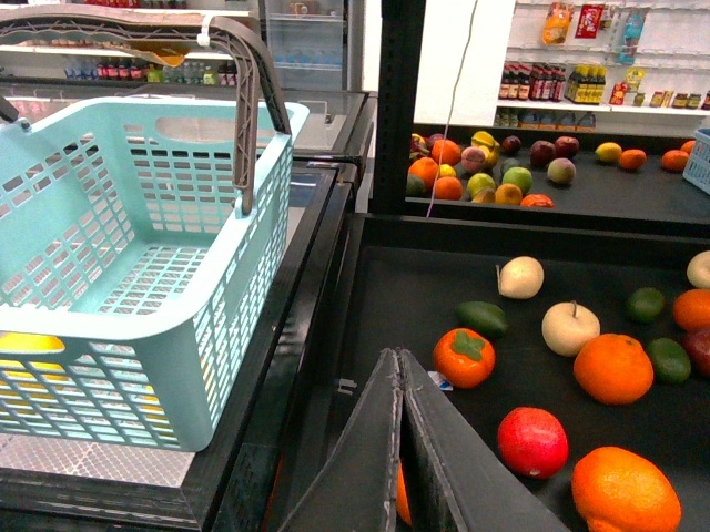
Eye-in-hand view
Operator: I need to know which is nearer the camera, pixel (164, 351) or pixel (168, 491).
Robot: Should be pixel (164, 351).
Operator: If I'm looking through this camera, how far away is pixel (416, 192)?
Robot: 1.201 m, roughly.
Operator: Give me the range from the camera to pixel (335, 196).
Robot: Looks like 0.844 m.
